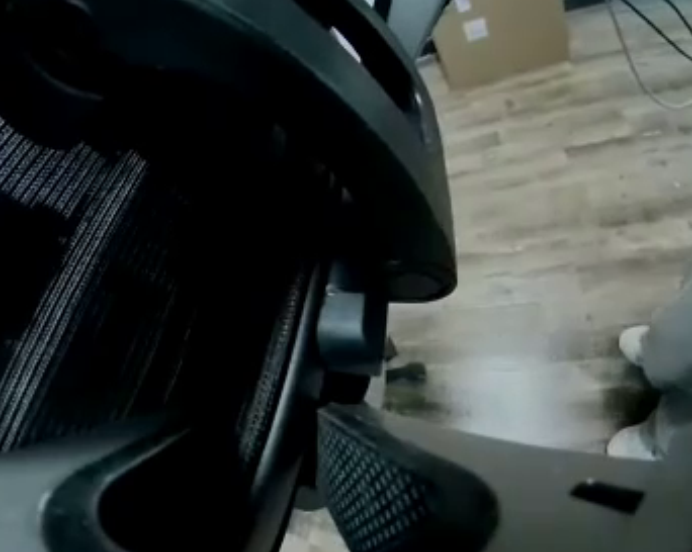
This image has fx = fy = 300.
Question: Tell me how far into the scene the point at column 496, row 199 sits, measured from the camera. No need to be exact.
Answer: 122 cm

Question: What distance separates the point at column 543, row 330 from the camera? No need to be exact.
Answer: 93 cm

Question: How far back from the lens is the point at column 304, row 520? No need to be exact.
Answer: 90 cm

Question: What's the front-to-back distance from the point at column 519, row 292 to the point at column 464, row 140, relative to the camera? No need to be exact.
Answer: 43 cm

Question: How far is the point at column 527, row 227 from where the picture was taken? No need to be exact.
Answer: 111 cm

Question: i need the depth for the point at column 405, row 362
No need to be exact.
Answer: 107 cm

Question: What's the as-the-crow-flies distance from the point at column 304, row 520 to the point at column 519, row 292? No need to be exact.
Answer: 105 cm

